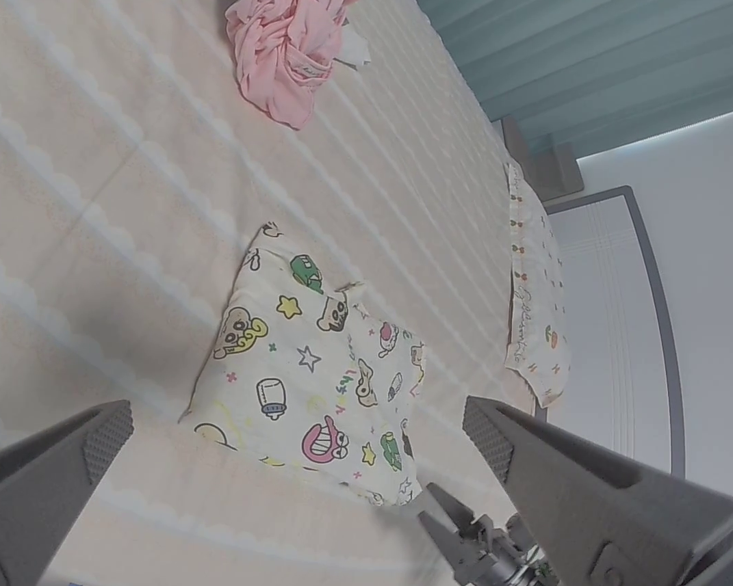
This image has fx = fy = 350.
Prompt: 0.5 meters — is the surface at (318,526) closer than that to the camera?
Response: Yes.

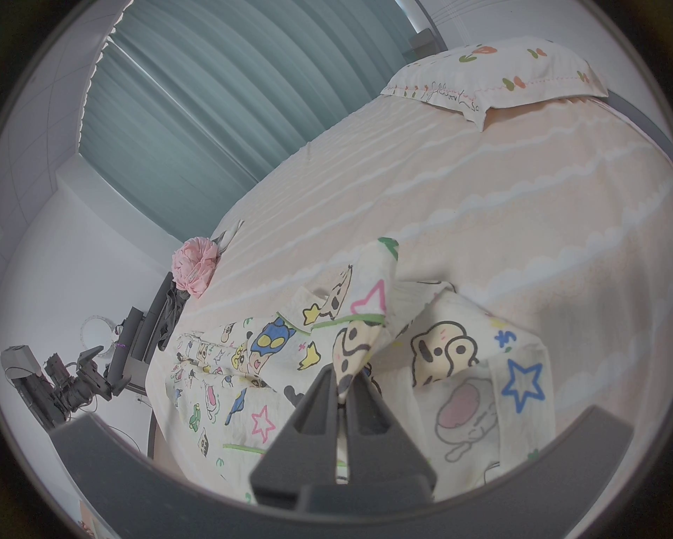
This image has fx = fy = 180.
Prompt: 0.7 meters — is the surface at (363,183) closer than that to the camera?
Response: Yes.

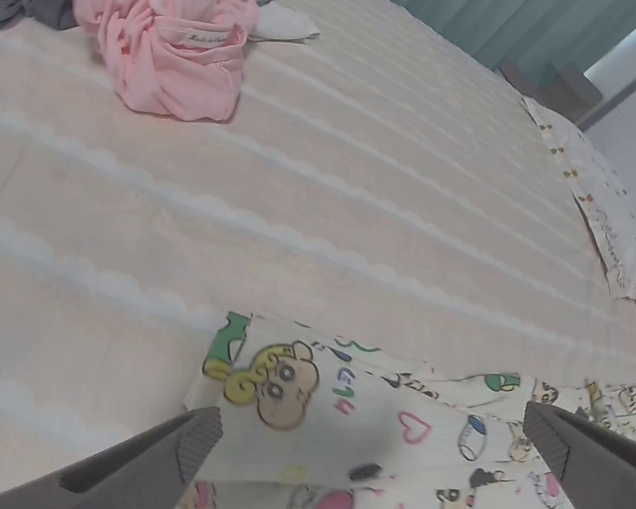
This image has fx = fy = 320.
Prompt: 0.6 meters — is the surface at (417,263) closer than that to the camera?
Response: Yes.

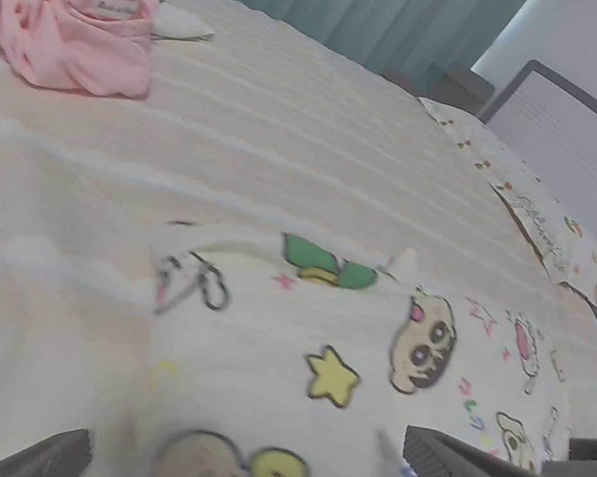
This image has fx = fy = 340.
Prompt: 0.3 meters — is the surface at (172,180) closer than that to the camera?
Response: Yes.

